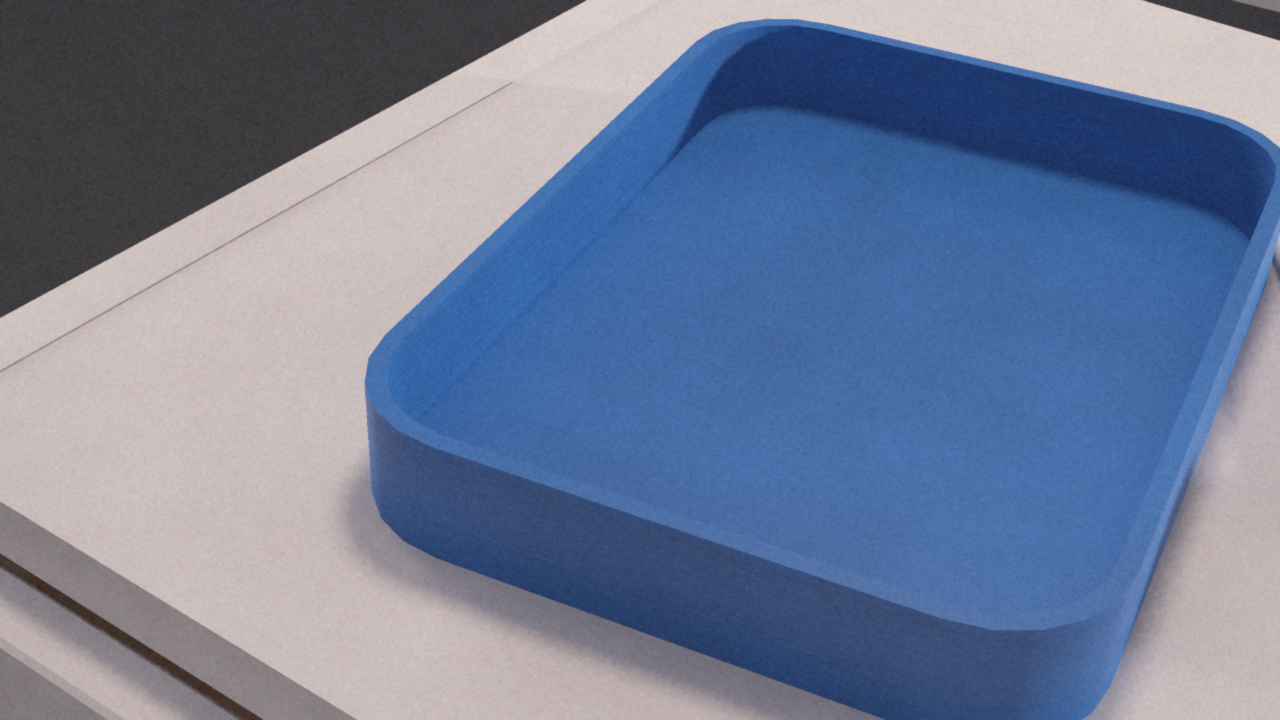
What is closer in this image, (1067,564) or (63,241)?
(1067,564)

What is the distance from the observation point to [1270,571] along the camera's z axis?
286 mm

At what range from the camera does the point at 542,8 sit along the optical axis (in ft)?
10.338

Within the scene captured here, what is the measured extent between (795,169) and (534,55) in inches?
2.98

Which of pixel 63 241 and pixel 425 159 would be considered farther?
pixel 63 241

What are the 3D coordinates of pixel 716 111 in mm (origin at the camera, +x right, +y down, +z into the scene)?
(16, -52, 391)

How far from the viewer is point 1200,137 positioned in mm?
362

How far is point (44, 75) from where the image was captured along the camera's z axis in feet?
9.521

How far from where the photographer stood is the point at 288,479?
0.974 ft

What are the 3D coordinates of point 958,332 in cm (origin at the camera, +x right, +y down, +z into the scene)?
(5.6, -0.5, 33.1)

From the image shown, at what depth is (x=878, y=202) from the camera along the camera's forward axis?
0.366 meters

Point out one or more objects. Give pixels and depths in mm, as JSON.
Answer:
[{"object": "tray", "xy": [843, 369], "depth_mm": 321}]

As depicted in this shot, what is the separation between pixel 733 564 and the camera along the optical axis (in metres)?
0.256

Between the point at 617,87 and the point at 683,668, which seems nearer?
the point at 683,668

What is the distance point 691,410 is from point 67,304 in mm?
114

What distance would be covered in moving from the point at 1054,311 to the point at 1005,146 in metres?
0.057

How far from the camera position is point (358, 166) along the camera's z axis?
14.82 inches

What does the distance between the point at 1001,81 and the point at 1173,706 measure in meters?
0.153
